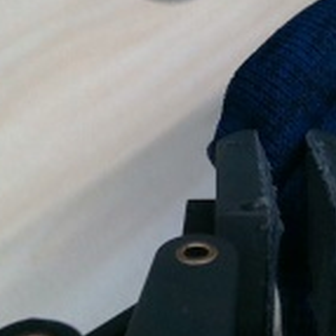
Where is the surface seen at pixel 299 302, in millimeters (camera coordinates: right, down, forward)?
(25, 25, 94)

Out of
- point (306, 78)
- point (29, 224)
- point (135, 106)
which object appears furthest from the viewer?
point (135, 106)

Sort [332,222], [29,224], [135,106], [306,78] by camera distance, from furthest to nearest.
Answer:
[135,106] → [29,224] → [306,78] → [332,222]

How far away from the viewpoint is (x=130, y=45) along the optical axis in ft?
0.898

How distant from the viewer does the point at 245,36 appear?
0.907 ft

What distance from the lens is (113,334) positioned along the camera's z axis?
68 millimetres

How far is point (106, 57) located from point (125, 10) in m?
0.037

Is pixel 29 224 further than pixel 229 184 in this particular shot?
Yes

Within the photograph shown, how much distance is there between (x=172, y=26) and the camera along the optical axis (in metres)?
0.281

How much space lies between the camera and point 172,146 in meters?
0.239

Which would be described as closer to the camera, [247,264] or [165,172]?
[247,264]

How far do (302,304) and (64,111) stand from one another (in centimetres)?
18.1

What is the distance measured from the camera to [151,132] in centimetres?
24.4

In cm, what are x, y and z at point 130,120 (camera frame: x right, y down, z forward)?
(-1.7, -2.3, 24.8)

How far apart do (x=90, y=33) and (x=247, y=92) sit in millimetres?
196

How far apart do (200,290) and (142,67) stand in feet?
0.703

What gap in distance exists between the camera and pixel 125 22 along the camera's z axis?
0.283 meters

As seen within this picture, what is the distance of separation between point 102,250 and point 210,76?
10.5 cm

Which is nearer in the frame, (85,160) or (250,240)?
(250,240)

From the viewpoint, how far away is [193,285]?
0.064 m

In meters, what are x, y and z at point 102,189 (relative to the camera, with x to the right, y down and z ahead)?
(-0.028, 0.009, 0.229)

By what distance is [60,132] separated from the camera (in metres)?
0.245

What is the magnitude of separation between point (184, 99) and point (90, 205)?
0.232ft
